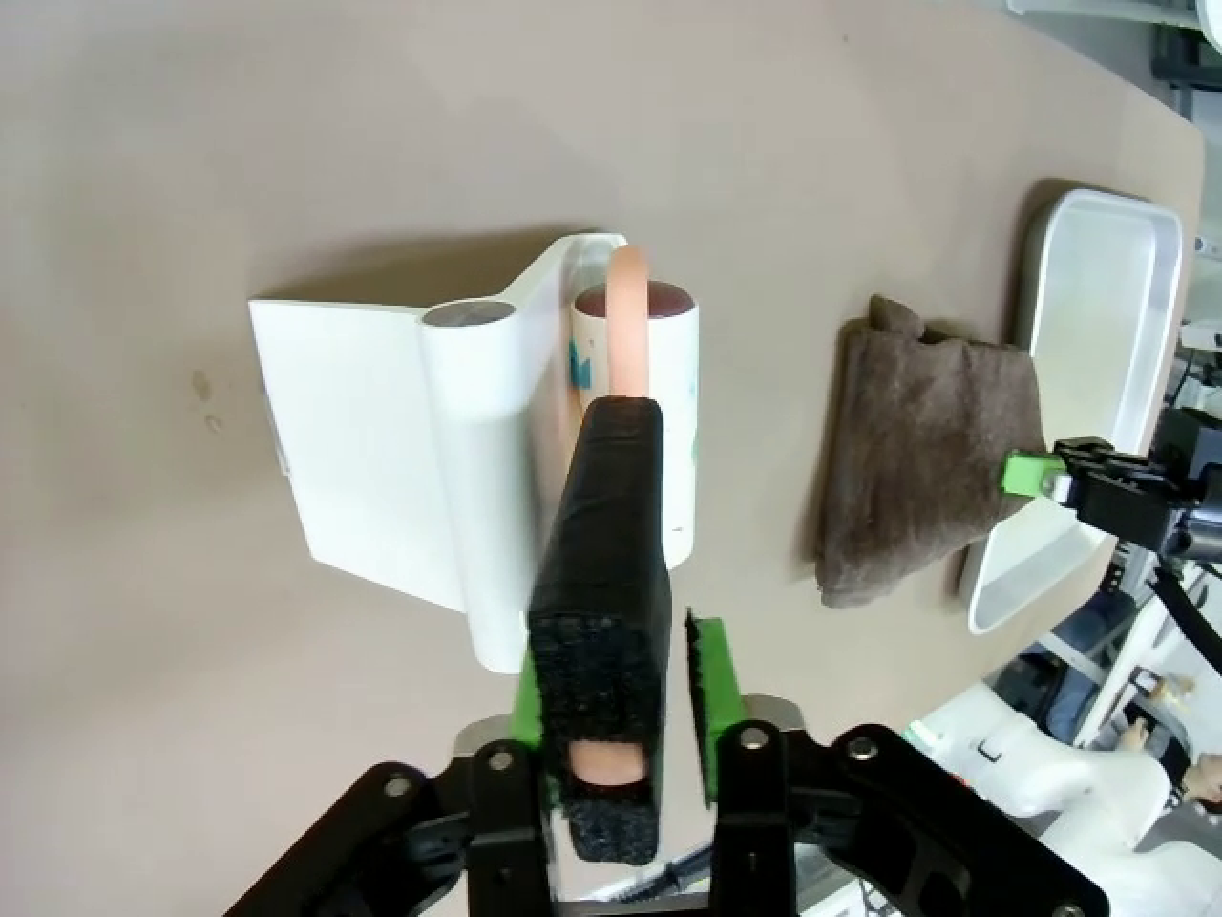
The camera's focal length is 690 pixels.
In the real world, how wide is the paper roll at (478, 383)? (in mm) A rough figure will do. Return JSON.
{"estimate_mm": 23}
Which sits in front relative to the camera, the paper roll at (478, 383) or the cloth at (936, 411)? Return JSON.
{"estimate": "paper roll"}
